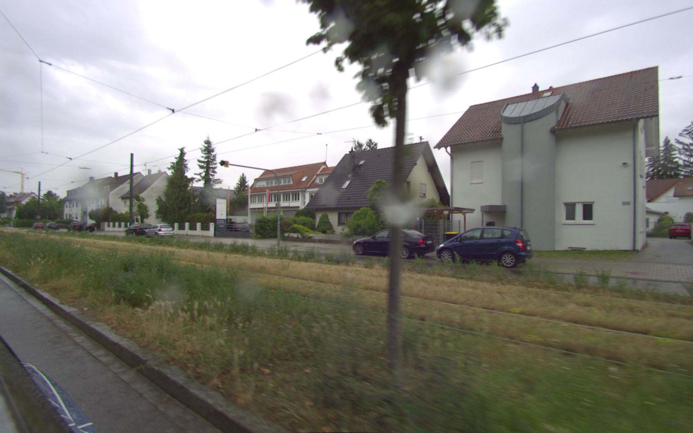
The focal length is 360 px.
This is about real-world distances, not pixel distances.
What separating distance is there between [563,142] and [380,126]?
22.1 meters

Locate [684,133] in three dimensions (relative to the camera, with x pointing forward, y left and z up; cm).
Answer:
(7337, -7000, 1625)

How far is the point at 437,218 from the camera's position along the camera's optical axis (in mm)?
24787

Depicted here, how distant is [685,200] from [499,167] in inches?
1915

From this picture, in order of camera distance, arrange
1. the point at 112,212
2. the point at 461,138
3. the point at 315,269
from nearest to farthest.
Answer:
1. the point at 315,269
2. the point at 461,138
3. the point at 112,212

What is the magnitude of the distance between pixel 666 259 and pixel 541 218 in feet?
18.7

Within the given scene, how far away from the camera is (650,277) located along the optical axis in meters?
11.7

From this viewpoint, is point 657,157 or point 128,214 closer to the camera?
point 657,157

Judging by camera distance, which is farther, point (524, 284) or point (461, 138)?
point (461, 138)

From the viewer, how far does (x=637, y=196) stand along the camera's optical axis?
61.4 feet

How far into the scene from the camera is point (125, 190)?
75731mm

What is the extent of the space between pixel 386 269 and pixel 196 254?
34.5 feet

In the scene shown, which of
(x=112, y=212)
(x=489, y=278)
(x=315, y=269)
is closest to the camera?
(x=489, y=278)

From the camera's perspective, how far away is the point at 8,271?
10402mm

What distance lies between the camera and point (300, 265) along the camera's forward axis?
13.2 meters

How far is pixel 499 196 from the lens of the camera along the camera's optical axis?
23.4 meters

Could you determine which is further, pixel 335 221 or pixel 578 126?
pixel 335 221

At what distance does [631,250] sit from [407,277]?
51.9ft

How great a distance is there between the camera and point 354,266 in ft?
43.0

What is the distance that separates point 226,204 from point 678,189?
71.0 m

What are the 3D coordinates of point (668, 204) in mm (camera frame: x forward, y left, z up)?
(54668, -49767, 1545)

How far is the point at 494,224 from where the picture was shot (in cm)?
2365

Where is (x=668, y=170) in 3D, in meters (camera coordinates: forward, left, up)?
(76.09, -69.10, 9.28)
